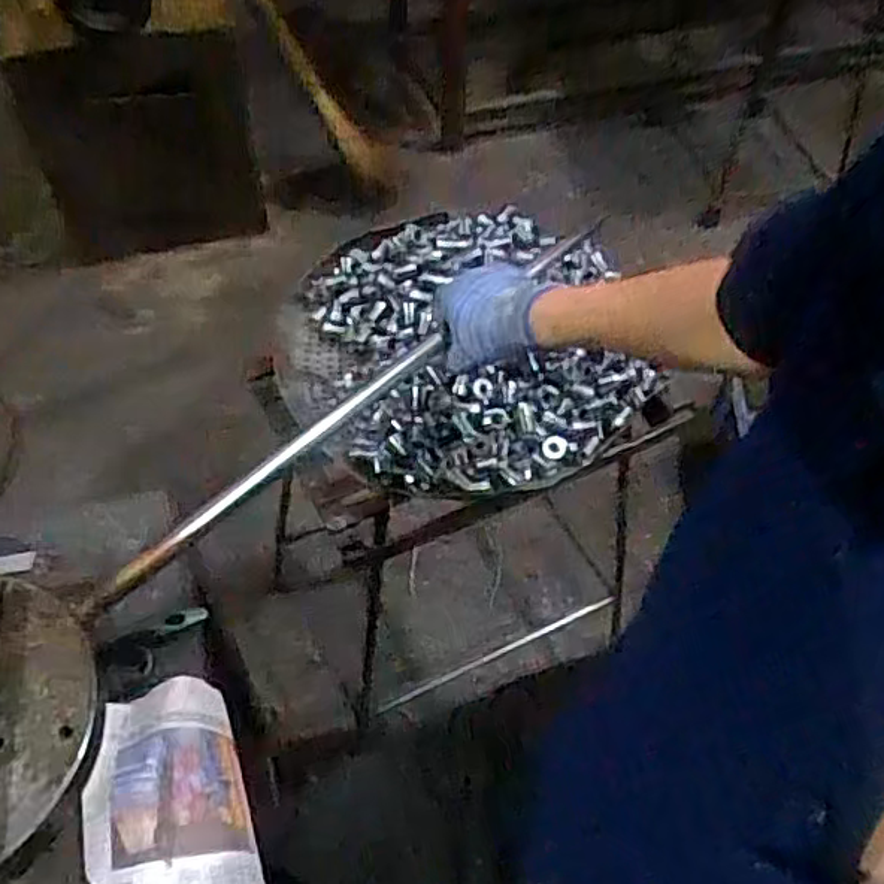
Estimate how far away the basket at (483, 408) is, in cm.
87.3
